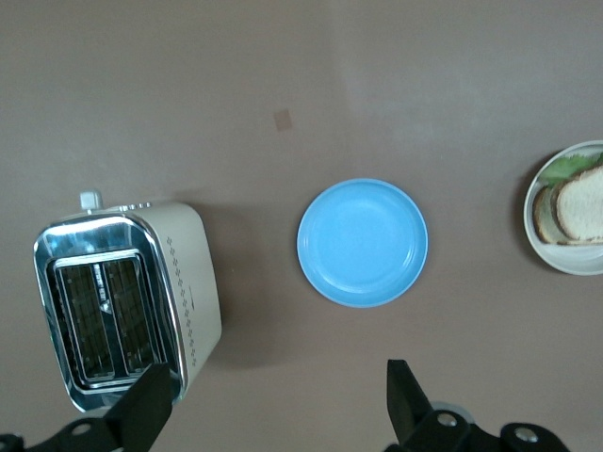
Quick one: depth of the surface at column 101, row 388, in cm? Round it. 44 cm
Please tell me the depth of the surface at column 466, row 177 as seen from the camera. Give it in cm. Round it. 56 cm
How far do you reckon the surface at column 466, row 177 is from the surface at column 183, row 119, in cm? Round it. 45 cm
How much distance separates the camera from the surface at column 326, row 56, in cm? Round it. 55 cm
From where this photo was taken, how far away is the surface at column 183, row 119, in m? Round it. 0.57 m
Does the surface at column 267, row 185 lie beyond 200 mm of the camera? yes
